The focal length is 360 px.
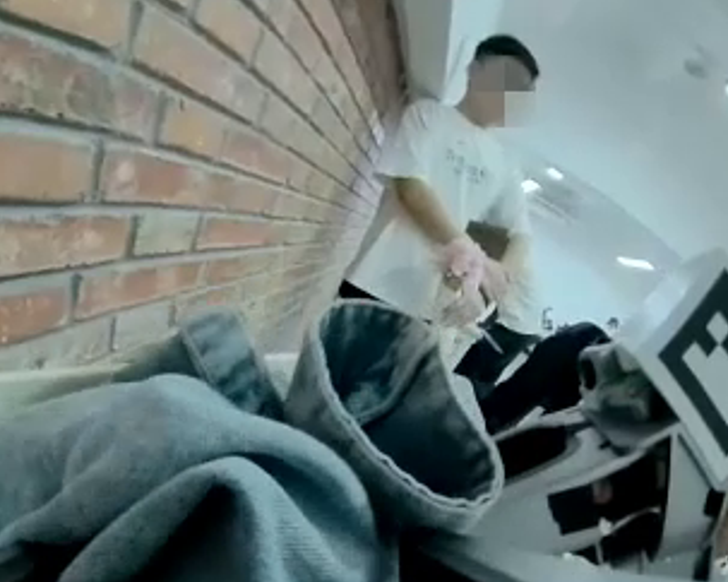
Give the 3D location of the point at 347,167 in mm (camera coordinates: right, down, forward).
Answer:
(-35, -332, 998)

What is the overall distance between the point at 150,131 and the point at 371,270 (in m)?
0.86

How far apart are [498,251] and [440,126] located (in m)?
0.39

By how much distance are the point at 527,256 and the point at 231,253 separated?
914mm

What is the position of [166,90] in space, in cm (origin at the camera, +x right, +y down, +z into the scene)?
(-15.6, -18.6, 27.7)

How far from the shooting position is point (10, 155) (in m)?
0.16

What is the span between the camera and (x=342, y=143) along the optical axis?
33.66 inches

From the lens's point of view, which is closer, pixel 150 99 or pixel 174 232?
pixel 150 99

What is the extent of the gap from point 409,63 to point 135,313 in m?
0.94

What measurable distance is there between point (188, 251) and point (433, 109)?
0.93 meters

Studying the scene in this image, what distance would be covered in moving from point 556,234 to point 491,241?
3.91 m

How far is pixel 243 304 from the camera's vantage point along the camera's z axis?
704 millimetres

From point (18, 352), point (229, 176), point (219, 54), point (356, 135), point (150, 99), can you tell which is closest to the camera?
point (18, 352)

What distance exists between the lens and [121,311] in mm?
331

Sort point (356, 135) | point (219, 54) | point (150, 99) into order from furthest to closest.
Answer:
point (356, 135), point (219, 54), point (150, 99)

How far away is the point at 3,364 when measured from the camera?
19.1 cm

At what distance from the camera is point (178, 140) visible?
12.65 inches

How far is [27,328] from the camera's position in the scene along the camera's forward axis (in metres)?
0.21

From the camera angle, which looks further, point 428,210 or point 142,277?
point 428,210

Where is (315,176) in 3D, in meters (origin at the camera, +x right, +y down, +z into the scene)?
(-0.093, -0.244, 0.779)

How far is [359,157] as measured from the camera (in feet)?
3.54

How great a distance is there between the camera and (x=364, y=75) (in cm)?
78.0

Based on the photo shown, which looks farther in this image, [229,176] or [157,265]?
[229,176]
